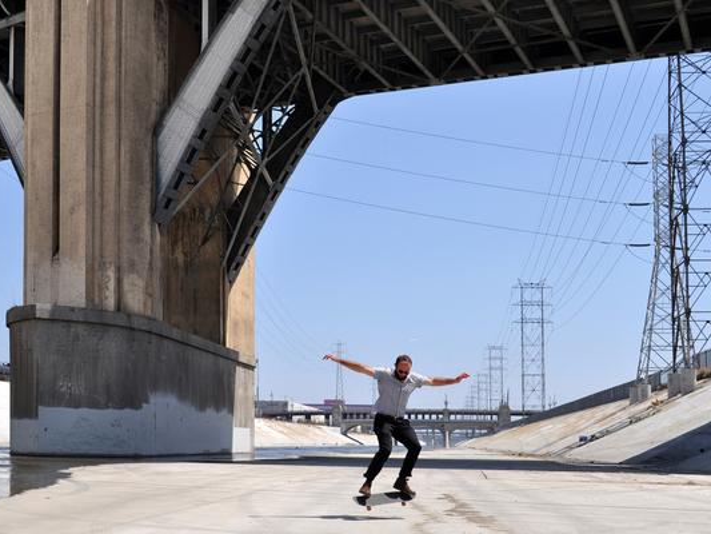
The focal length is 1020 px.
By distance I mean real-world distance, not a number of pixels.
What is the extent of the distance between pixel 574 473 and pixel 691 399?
22957mm

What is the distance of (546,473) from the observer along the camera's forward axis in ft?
72.7

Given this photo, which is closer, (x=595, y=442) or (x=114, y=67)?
(x=114, y=67)

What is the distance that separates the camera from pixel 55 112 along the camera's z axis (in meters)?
29.5

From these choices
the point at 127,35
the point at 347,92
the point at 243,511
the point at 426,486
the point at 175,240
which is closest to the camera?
the point at 243,511

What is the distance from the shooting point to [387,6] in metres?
36.1

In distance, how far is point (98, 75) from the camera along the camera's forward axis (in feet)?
94.2

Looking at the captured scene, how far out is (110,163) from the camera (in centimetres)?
2870

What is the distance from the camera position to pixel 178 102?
29937 mm

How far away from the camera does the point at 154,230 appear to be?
29.8 metres

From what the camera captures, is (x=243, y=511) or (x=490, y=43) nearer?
(x=243, y=511)

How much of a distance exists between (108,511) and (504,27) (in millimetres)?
27925

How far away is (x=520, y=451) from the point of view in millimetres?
64323

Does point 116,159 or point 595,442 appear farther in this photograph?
point 595,442

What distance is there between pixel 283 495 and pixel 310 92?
2482cm

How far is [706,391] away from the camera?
43346 millimetres

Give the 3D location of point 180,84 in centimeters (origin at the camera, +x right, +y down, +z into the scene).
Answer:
(-578, -603, 3356)

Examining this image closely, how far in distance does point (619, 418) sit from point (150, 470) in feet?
128

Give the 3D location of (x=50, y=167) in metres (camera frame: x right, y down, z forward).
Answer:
(-8.82, -2.87, 29.24)

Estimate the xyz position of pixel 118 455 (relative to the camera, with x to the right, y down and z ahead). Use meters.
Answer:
(-6.38, 5.07, 27.20)

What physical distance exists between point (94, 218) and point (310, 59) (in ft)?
37.5

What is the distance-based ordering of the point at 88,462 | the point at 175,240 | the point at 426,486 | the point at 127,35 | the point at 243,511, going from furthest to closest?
the point at 175,240, the point at 127,35, the point at 88,462, the point at 426,486, the point at 243,511

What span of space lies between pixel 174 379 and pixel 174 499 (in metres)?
17.1
